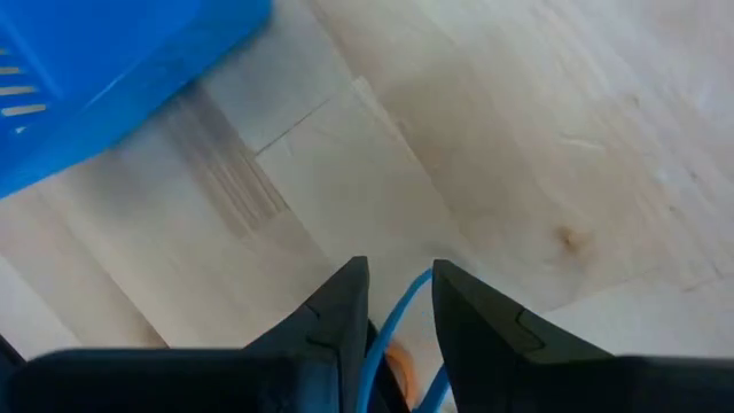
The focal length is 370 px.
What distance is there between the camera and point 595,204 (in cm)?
10.9

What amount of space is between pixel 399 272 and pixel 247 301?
65 millimetres

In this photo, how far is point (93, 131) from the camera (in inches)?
3.68

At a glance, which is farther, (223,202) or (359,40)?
(223,202)

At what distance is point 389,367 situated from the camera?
13.4cm

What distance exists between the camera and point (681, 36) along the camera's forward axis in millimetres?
92

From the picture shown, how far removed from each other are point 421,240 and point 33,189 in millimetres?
163

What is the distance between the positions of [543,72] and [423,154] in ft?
0.13

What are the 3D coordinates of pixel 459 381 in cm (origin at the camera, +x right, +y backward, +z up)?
(2.1, -8.5, -4.0)

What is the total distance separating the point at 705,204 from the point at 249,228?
143 mm

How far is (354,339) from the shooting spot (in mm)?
69

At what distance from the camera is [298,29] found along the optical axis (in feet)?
0.37

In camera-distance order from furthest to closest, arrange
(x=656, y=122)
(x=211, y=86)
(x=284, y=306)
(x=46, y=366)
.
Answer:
1. (x=284, y=306)
2. (x=211, y=86)
3. (x=656, y=122)
4. (x=46, y=366)

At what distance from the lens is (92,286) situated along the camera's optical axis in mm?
167

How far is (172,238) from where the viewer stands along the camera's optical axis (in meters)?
0.15

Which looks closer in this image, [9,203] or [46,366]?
[46,366]

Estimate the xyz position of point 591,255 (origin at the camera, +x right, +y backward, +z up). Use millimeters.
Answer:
(68, -114, -15)
